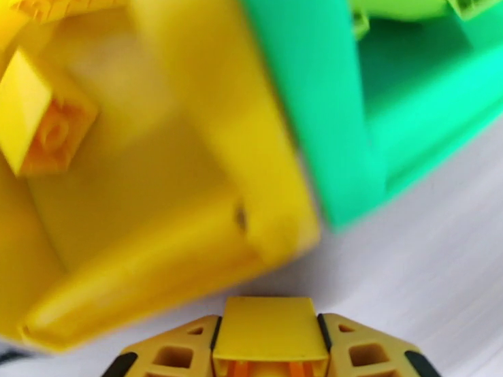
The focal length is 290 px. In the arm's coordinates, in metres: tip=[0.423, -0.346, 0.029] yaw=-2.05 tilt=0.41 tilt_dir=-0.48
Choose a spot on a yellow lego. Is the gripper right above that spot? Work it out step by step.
Yellow lego: at (271, 365)
Spot straight below the gripper: (267, 335)
Offset right in the image ≈ 0.000 m
Offset up in the image ≈ 0.003 m
Image right, in the arm's axes = (cos(yaw), sin(yaw)) = (cos(-2.05), sin(-2.05)) = (-0.461, -0.887)
Image up, in the arm's axes = (-sin(yaw), cos(yaw)) = (0.887, -0.461)
Move = offset right × image right + offset up × image up = 0.000 × (-0.461, -0.887) + 0.003 × (0.887, -0.461) = (0.003, -0.001) m
Target = tip + move = (0.423, -0.346) + (0.003, -0.001) = (0.426, -0.347) m
Distance to move = √(0.003² + (-0.001)²) = 0.003 m
Lined up (within 0.02 m)? 0.003 < 0.02, so yes
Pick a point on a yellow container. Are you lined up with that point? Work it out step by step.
Yellow container: at (184, 163)
Spot straight below the gripper: (267, 335)
Offset right in the image ≈ -0.028 m
Offset up in the image ≈ 0.059 m
Image right, in the arm's axes = (cos(yaw), sin(yaw)) = (cos(-2.05), sin(-2.05)) = (-0.461, -0.887)
Image up, in the arm's axes = (-sin(yaw), cos(yaw)) = (0.887, -0.461)
Move = offset right × image right + offset up × image up = -0.028 × (-0.461, -0.887) + 0.059 × (0.887, -0.461) = (0.065, -0.002) m
Target = tip + move = (0.423, -0.346) + (0.065, -0.002) = (0.488, -0.348) m
Distance to move = √(0.065² + (-0.002)²) = 0.065 m
Lined up (within 0.02 m)? 0.065 ≥ 0.02, so no
